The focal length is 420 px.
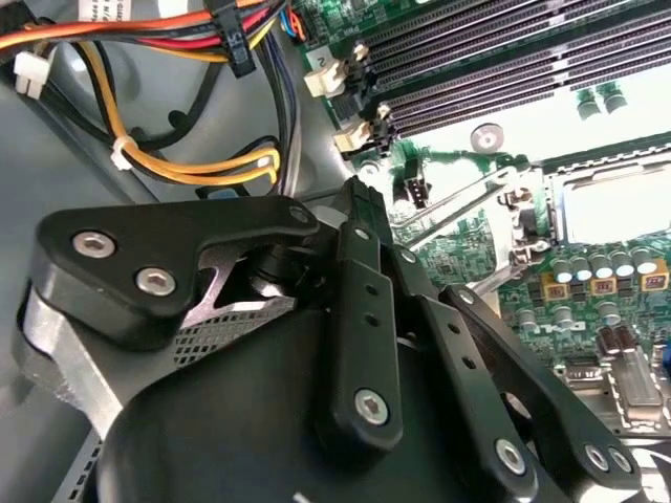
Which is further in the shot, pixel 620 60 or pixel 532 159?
pixel 532 159

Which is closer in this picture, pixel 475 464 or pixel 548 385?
pixel 475 464

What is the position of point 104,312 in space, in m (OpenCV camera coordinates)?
(-0.038, 0.011, 0.068)

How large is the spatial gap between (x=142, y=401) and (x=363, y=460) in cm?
3.3

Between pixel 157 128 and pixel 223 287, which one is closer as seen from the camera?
pixel 223 287

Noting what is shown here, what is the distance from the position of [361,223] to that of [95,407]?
8.5 cm

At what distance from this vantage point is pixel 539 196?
154 mm

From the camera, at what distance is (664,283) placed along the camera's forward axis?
0.548ft

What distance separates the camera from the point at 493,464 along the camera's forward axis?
0.211 feet

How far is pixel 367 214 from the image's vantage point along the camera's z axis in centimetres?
14.7

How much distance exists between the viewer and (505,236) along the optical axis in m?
0.164

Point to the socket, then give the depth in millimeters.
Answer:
(608, 204), 145 millimeters

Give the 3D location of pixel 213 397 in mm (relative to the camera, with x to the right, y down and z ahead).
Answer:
(-18, 22, 61)

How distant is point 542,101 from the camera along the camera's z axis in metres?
0.131

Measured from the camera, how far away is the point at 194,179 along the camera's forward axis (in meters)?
0.112

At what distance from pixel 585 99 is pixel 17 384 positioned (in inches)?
8.15

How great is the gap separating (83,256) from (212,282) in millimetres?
32

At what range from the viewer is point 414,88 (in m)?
0.132
